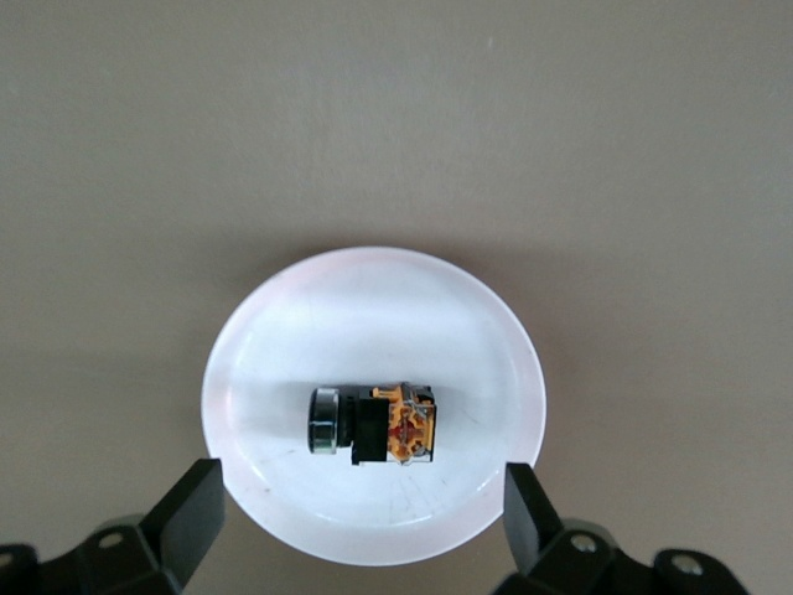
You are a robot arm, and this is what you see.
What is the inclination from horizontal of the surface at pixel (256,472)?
27°.

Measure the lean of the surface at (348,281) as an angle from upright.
75°.

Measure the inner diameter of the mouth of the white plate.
7 inches.

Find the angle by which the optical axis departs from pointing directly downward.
11°.

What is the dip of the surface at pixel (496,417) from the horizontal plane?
17°.

